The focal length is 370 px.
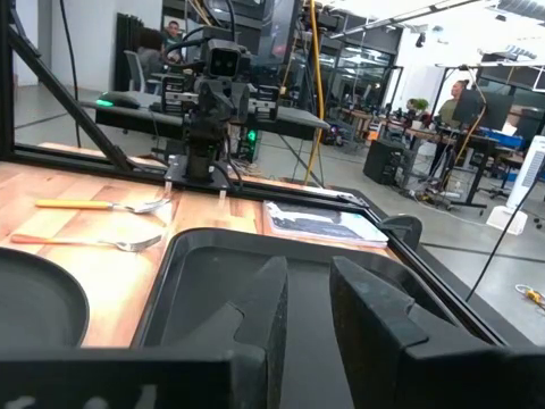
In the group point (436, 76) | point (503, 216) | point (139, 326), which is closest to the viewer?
point (139, 326)

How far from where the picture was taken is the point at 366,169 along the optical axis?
207.45 inches

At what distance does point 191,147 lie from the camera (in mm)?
730

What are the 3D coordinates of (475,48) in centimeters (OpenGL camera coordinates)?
(286.7, 220.5, -511.0)

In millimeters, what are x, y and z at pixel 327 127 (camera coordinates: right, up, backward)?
(182, 251, -1204)

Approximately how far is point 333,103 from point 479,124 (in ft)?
6.421

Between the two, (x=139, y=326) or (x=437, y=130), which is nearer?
(x=139, y=326)

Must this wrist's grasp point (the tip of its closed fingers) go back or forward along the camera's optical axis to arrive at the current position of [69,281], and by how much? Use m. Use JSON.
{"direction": "forward", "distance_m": 0.233}

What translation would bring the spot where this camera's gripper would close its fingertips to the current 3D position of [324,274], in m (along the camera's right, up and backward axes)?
(0.063, -0.082, -0.420)

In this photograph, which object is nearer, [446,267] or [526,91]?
[446,267]

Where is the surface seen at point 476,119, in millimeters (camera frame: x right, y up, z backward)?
(2431, 1007, -4312)

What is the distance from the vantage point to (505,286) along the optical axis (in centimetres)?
275.1

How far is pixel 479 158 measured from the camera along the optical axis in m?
4.868

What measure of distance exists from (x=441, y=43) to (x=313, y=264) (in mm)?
5680

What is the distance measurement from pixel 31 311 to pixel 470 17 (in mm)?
6046

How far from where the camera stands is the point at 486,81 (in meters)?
5.154

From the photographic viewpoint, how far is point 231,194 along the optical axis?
76.2cm

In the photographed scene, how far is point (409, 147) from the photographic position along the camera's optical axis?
5021 millimetres

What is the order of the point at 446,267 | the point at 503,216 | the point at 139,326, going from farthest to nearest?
the point at 503,216
the point at 446,267
the point at 139,326

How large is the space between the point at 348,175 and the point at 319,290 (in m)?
4.603

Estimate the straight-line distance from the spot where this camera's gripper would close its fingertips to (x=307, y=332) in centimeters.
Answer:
31.2

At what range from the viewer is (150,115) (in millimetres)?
1122

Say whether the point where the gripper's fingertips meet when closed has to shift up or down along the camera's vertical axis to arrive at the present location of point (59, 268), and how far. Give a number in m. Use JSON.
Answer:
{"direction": "down", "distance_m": 0.043}

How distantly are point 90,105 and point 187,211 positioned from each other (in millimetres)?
696

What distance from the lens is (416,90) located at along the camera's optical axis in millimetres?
5349

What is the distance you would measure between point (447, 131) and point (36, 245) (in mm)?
4835

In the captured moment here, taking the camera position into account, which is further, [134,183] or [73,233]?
[134,183]
